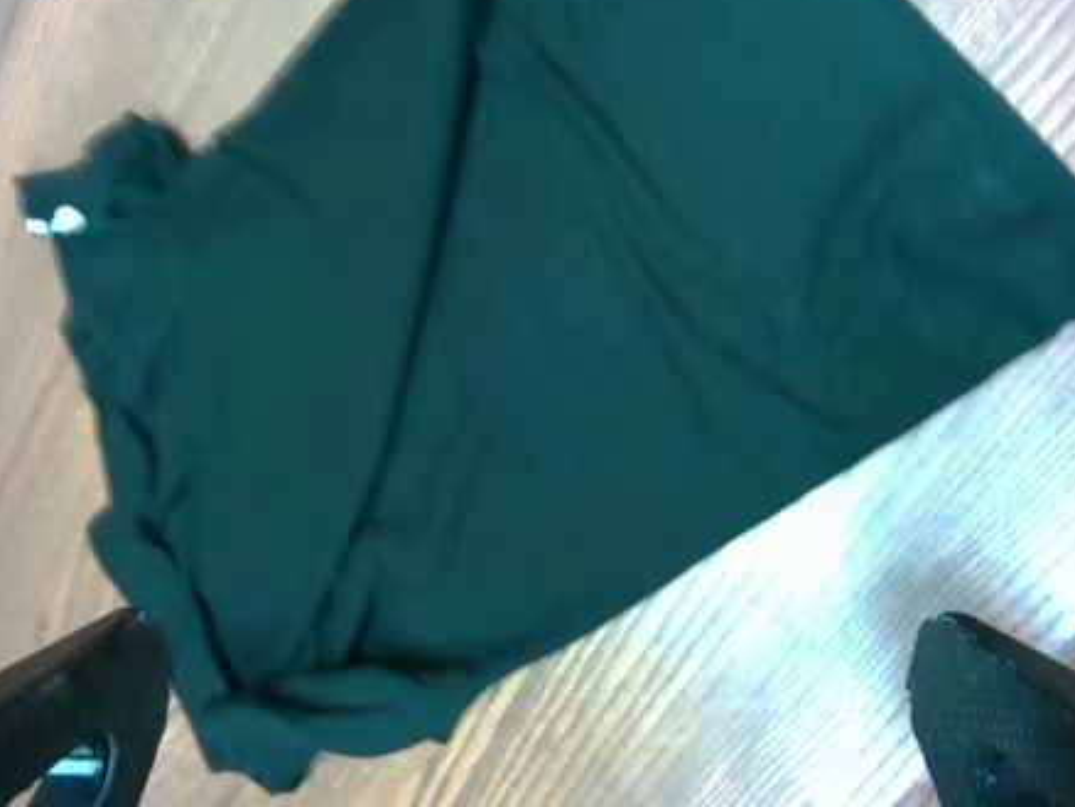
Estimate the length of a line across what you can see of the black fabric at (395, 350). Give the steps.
True size ≈ 56.8 cm
Edge pixels: (97, 547), (911, 12)
Apparent size = √((911 - 97)² + (547 - 12)²) = 974 px
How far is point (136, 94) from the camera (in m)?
0.516
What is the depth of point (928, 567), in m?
0.363
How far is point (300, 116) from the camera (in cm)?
46.8
